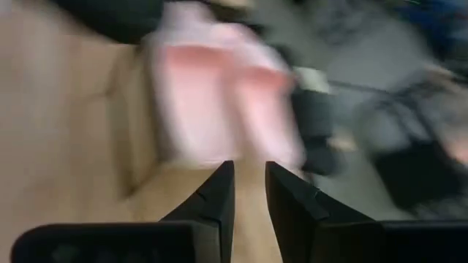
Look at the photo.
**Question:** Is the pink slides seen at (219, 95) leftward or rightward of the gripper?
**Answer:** Left.

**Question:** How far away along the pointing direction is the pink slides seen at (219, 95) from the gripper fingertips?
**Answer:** 0.22 m.

